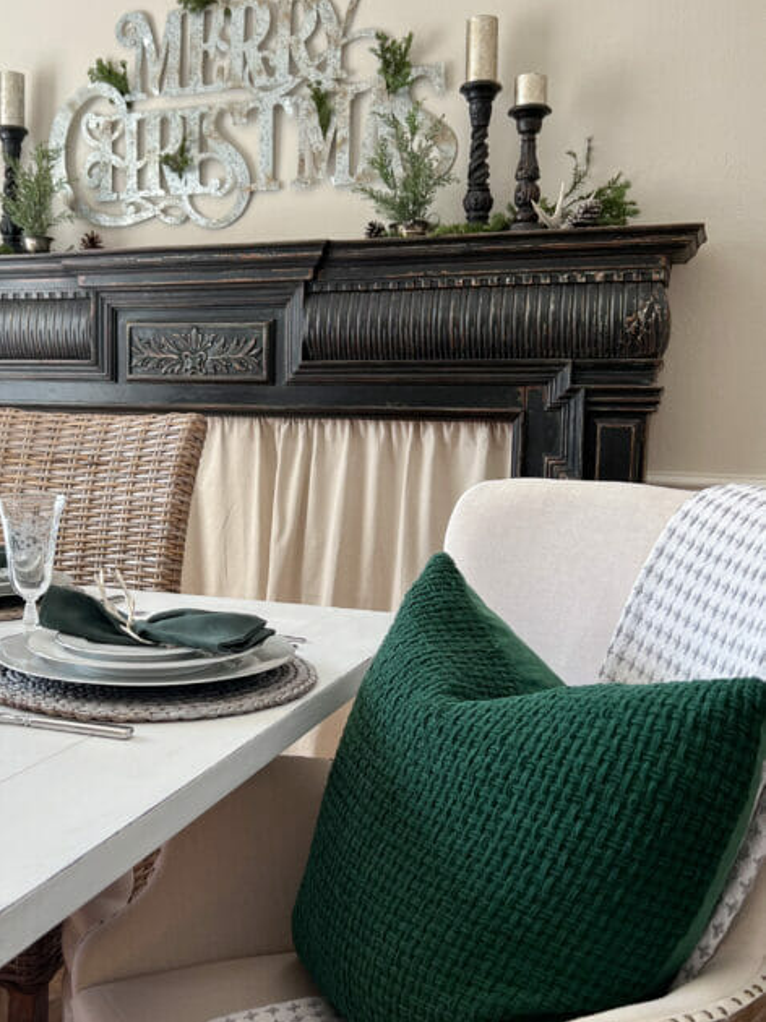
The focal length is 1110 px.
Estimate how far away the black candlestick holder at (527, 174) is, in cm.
263.7
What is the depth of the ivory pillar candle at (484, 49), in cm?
265.0
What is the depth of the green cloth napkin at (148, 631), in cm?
110.9
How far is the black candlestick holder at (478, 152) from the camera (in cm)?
270.3
